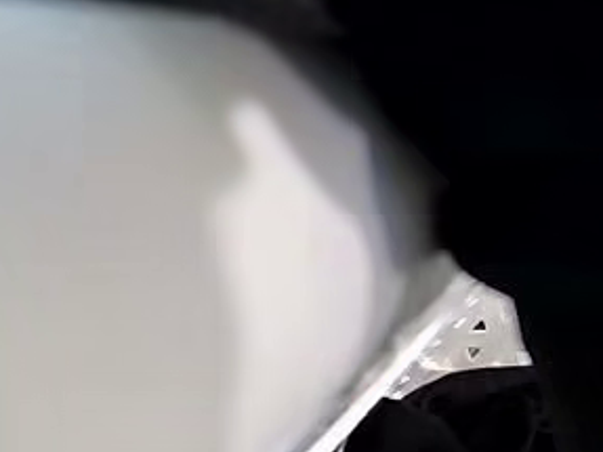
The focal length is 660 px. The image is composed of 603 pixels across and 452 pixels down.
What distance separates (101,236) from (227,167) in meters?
0.016

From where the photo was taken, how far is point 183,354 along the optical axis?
2.44 inches

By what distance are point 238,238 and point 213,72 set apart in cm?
1.7

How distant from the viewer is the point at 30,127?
0.061m

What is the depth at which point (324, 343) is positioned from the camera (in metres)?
0.074

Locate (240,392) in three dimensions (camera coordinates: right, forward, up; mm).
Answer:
(-6, 66, -17)

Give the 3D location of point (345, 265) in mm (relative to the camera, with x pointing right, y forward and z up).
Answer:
(5, 74, -5)

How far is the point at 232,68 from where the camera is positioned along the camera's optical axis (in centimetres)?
6.6

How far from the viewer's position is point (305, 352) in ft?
0.238

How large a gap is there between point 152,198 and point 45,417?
24 millimetres

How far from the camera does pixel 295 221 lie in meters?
0.074

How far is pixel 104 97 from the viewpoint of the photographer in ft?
0.218

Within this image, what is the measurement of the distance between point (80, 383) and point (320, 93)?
1.37 inches

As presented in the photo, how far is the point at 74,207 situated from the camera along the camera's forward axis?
0.202ft

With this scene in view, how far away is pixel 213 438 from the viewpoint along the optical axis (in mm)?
64

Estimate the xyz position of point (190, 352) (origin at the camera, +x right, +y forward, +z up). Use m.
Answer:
(-0.011, 0.063, -0.012)

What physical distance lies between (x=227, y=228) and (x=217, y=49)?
0.056ft
